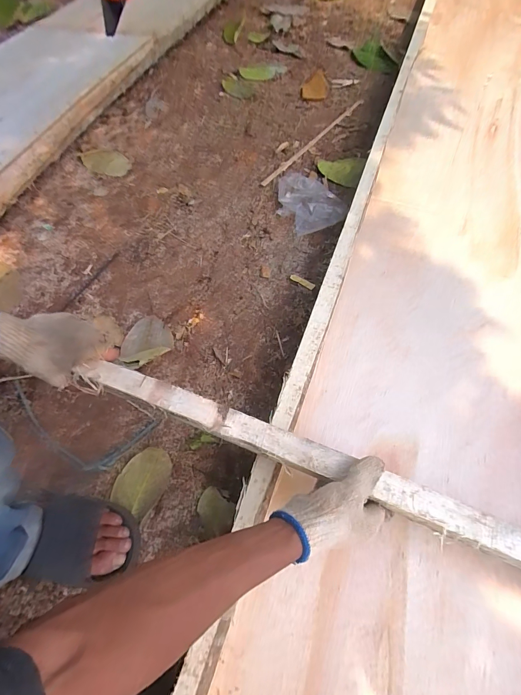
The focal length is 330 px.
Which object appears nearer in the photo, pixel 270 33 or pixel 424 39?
pixel 424 39

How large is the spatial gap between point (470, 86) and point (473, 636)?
125.9 centimetres

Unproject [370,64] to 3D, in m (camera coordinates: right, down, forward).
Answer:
(0.331, -0.852, 1.010)

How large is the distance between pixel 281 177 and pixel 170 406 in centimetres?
66.4

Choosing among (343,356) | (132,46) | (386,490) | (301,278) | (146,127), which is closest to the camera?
(386,490)

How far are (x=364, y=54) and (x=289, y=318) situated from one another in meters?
0.895

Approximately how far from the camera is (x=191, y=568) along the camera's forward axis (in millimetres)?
299

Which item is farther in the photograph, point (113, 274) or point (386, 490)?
point (113, 274)

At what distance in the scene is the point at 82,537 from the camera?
0.467 metres

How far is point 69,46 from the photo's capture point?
39.20 inches

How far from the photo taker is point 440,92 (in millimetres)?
918

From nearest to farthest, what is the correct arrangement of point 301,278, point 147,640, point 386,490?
point 147,640 → point 386,490 → point 301,278

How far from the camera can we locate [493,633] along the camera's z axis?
0.429m

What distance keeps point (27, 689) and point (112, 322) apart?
558mm

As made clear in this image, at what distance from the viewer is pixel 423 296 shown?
2.184 ft

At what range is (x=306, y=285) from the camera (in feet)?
2.333

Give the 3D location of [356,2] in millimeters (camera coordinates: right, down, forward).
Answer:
(305, -1095, 1063)

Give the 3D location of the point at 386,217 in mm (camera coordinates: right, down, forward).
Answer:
(282, -291, 750)

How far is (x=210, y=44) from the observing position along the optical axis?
3.571 ft

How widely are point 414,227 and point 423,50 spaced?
60.5 cm

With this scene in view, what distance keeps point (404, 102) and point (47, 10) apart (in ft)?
4.015

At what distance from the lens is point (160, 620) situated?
26.6 centimetres

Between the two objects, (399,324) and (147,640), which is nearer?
(147,640)
